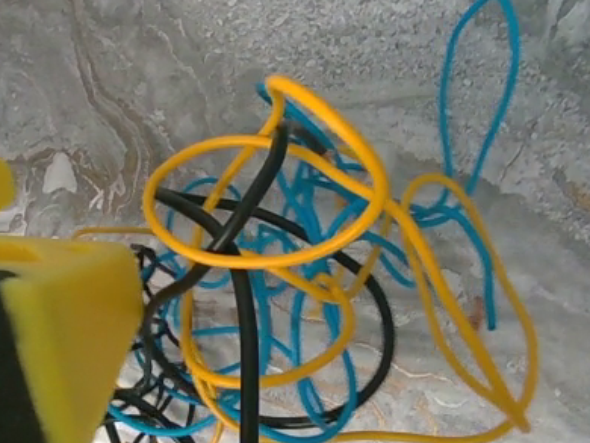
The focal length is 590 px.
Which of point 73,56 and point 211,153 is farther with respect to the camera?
point 73,56

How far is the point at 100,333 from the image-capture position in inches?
3.64

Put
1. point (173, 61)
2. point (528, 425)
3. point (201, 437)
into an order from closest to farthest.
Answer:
1. point (528, 425)
2. point (201, 437)
3. point (173, 61)

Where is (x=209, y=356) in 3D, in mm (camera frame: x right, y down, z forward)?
(-29, 46, 197)

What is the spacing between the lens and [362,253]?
0.174 m

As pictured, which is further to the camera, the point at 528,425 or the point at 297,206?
the point at 297,206

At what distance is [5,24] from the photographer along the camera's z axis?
276mm

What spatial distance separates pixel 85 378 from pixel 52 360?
0.033 ft

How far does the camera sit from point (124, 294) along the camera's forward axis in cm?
10.3

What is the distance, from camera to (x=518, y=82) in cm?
16.2

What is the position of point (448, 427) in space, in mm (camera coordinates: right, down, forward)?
(41, 55, 158)

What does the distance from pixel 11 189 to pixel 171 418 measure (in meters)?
0.094

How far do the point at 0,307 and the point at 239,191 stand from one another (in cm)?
13.0

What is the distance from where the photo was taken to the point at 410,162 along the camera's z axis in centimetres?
17.3

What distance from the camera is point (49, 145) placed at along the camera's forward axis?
0.821 ft

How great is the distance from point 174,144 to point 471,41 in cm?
10.5

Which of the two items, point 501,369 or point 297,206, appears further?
point 297,206

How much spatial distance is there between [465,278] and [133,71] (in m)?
0.149

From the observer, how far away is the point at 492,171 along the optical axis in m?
0.162

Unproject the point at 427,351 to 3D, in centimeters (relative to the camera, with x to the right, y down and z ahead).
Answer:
(3.6, 3.6, 16.3)

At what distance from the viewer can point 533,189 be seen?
6.17 inches

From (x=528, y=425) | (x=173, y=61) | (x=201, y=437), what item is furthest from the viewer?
(x=173, y=61)
